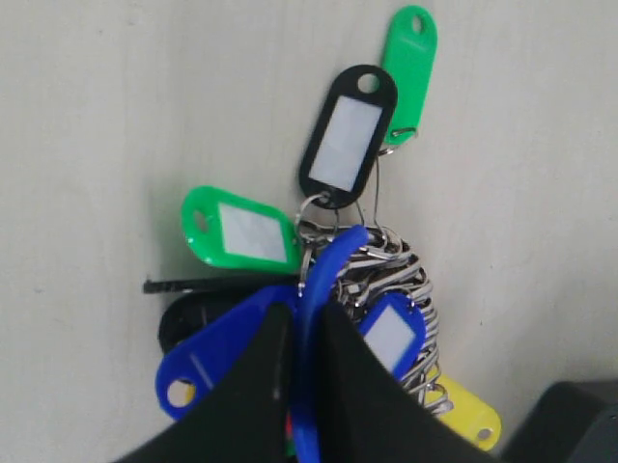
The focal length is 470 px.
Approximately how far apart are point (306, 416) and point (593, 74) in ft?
0.748

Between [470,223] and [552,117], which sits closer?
[470,223]

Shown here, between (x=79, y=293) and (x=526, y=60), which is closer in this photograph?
(x=79, y=293)

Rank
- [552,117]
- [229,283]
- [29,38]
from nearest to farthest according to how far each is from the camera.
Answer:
[29,38]
[229,283]
[552,117]

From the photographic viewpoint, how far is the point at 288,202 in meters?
0.153

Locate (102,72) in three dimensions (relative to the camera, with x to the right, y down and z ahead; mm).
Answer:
(-50, -34, 118)

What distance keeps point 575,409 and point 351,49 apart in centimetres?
20.8

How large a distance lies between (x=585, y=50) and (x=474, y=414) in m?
0.178

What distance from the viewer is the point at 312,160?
15.3 centimetres

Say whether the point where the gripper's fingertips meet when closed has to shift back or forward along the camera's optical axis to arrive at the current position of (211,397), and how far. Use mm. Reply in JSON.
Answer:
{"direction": "back", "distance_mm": 45}

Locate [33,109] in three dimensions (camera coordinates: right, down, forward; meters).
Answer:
(-0.063, -0.024, 0.111)

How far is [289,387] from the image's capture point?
0.260ft

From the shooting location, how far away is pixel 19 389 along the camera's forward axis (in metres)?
0.120

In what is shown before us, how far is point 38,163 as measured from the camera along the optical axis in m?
0.114

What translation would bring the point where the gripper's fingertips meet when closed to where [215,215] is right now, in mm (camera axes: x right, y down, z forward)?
(-24, -31, 6)

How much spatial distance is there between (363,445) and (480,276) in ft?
0.543

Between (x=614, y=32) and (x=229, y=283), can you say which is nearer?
(x=229, y=283)

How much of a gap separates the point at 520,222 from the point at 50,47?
0.653 feet

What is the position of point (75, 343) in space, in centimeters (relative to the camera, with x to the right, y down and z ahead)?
(-6.0, 3.4, 12.5)

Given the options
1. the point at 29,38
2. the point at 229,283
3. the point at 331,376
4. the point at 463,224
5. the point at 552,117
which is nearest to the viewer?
the point at 331,376

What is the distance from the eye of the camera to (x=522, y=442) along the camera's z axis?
23.7 cm

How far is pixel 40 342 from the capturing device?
12.0 centimetres

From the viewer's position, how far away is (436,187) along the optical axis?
19.1cm

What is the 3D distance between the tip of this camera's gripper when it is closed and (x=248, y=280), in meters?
0.023

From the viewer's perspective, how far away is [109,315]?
0.420ft

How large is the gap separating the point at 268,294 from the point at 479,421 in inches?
5.11

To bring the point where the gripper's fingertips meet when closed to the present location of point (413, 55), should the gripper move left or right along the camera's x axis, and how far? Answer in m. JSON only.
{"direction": "right", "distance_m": 0.038}
